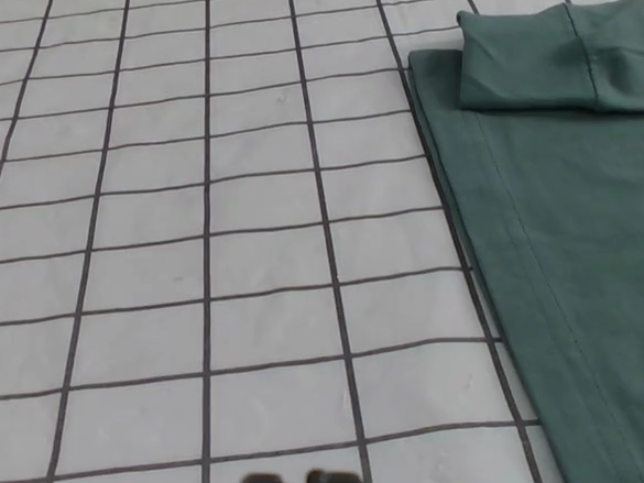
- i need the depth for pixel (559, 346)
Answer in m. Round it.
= 0.33
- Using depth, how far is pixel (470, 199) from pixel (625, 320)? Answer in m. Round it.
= 0.09
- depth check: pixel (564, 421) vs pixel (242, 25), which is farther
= pixel (242, 25)
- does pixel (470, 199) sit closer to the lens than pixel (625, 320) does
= no
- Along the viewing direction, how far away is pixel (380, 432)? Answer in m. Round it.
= 0.30
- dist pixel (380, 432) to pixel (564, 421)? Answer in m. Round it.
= 0.06
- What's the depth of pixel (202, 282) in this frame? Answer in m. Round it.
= 0.37
